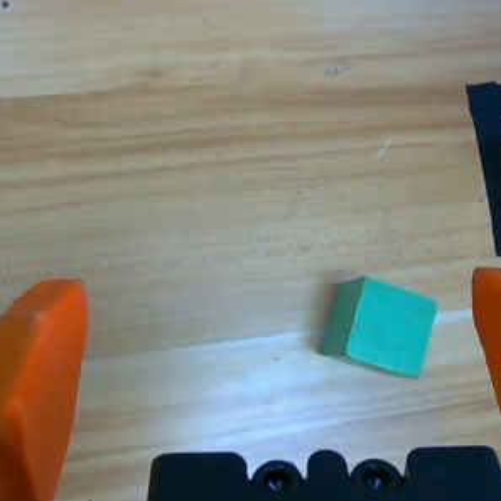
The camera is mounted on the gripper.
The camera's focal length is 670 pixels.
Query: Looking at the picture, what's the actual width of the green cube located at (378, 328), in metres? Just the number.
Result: 0.042
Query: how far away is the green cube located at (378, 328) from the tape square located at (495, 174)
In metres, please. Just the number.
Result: 0.135
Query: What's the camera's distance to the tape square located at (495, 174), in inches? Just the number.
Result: 15.2
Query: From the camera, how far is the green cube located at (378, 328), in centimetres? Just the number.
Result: 32.0
